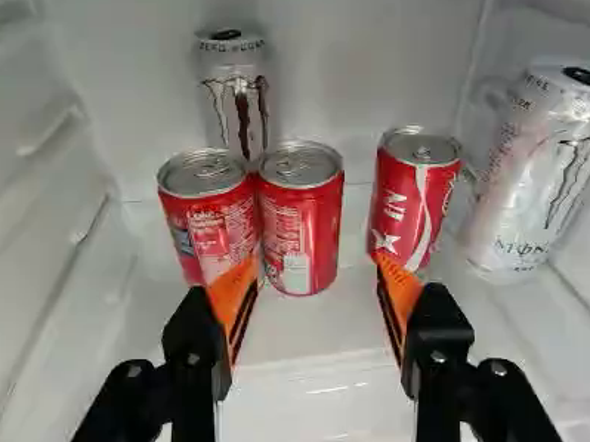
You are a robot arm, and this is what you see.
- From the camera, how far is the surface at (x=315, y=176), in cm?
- About 21.2 centimeters
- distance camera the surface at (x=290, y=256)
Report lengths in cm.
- About 23.6 centimeters
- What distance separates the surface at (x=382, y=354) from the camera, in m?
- About 0.404 meters
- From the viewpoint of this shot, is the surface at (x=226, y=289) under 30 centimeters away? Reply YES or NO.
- YES
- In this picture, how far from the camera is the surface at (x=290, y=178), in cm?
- About 21.0 centimeters
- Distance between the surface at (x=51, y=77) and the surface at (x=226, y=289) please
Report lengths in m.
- About 0.246 meters
